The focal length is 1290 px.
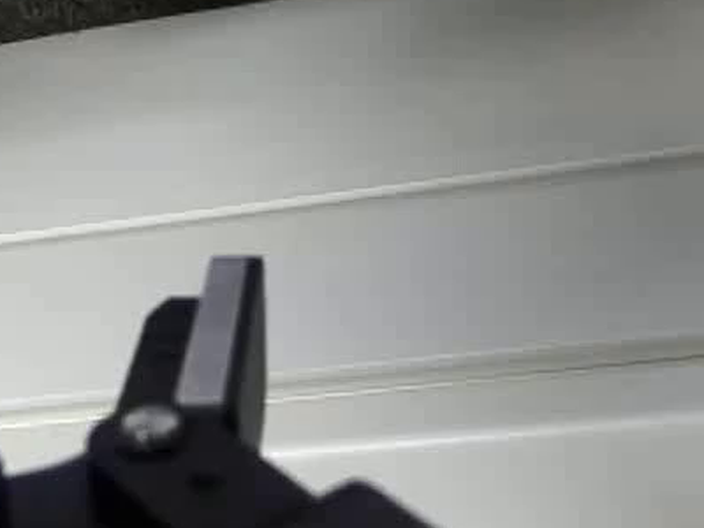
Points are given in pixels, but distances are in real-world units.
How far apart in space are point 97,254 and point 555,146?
241 mm

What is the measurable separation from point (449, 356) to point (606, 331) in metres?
0.06

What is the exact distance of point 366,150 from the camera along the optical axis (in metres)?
0.71

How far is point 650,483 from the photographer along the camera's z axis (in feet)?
1.55

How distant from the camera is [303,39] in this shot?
3.083 ft

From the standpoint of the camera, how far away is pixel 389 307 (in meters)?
0.55

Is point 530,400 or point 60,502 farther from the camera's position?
point 530,400

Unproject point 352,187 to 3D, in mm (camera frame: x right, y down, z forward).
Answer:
(1, -40, 669)

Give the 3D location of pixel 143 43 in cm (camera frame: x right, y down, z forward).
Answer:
(-16.8, -17.8, 103.0)

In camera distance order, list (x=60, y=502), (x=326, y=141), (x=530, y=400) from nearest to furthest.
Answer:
(x=60, y=502) → (x=530, y=400) → (x=326, y=141)

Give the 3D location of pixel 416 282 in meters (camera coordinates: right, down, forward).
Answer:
(0.028, 0.008, 0.560)

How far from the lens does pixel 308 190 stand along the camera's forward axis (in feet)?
2.22

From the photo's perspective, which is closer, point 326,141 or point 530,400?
point 530,400

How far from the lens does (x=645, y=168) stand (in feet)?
2.02

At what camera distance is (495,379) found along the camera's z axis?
492 millimetres

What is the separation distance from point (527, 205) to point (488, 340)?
119 mm

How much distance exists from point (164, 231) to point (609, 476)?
0.29 metres

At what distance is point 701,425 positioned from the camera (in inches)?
17.76

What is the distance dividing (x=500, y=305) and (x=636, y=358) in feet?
0.22

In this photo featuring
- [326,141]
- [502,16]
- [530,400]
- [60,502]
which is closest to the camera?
[60,502]

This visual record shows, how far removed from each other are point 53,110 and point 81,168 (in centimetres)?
14.9

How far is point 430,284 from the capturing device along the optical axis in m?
0.56
